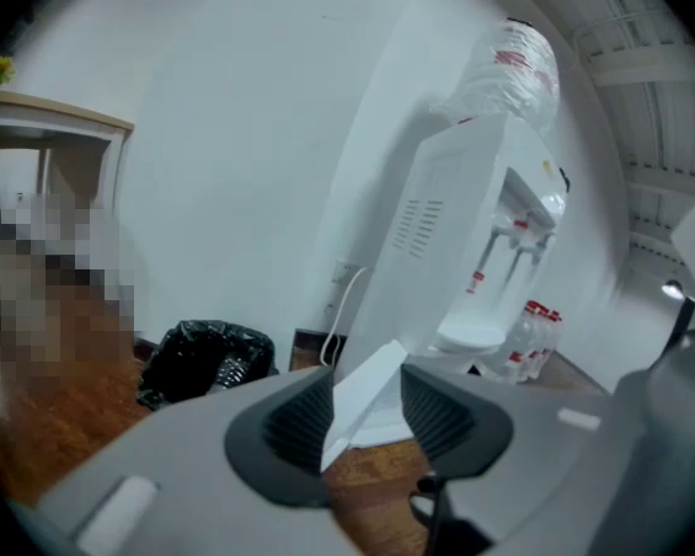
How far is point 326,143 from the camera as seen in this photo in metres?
0.301

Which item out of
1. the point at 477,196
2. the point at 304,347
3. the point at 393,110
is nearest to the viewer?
the point at 477,196

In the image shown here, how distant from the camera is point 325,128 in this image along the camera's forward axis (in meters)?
0.290

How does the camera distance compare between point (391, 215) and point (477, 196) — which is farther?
point (391, 215)

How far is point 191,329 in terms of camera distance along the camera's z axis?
0.305 m

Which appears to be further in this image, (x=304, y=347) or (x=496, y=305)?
(x=304, y=347)

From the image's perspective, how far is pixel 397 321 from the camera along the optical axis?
347 mm

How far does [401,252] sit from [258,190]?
31.3cm

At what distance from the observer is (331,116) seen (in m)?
0.283

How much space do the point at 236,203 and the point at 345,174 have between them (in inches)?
13.60

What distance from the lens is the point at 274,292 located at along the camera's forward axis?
0.389m

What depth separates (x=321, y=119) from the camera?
28.3 centimetres

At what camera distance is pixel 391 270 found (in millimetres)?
408

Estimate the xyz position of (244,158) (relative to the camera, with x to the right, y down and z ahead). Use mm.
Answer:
(-194, -222, 285)

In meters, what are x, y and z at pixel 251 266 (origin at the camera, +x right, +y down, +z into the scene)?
(-0.198, -0.024, 0.359)

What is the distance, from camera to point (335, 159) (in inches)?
12.36

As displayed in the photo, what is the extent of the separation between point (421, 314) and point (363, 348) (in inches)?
8.37

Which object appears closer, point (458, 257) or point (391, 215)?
point (458, 257)

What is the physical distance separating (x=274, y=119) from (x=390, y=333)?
0.472m

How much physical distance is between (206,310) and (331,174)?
1.337 ft

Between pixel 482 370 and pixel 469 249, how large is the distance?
1.002m

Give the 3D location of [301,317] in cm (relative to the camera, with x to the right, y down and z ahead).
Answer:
(-17.5, 15.4, 69.4)

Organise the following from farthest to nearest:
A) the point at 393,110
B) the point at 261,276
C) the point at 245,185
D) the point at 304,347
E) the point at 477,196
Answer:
the point at 304,347 → the point at 393,110 → the point at 261,276 → the point at 245,185 → the point at 477,196
